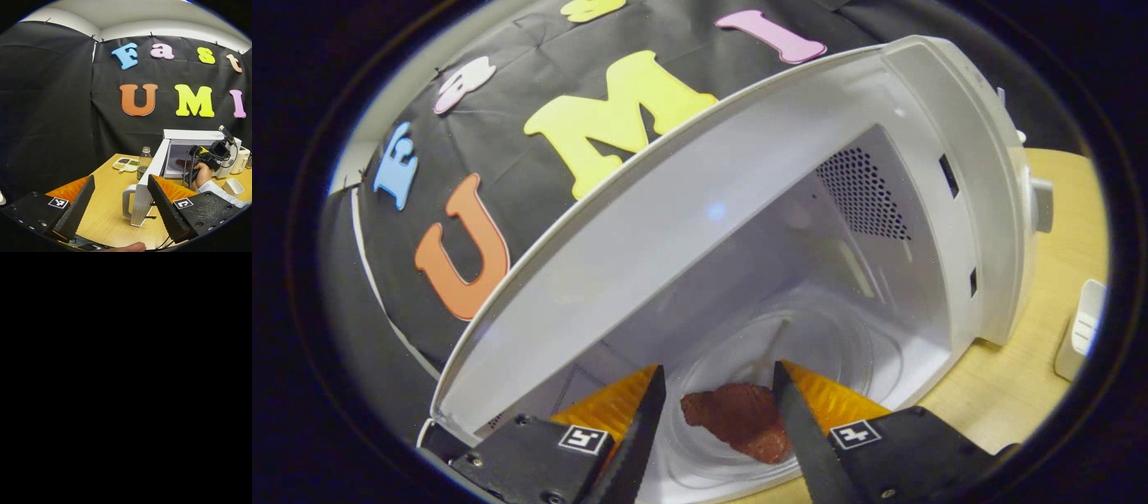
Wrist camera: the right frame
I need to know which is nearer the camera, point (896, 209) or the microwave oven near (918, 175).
the microwave oven near (918, 175)
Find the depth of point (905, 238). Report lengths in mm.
about 109 millimetres
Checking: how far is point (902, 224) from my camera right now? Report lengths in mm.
about 104 millimetres
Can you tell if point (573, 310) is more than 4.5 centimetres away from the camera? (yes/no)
yes
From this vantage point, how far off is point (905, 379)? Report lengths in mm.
about 126 millimetres
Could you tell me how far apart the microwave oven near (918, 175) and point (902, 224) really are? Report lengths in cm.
about 3.5 centimetres
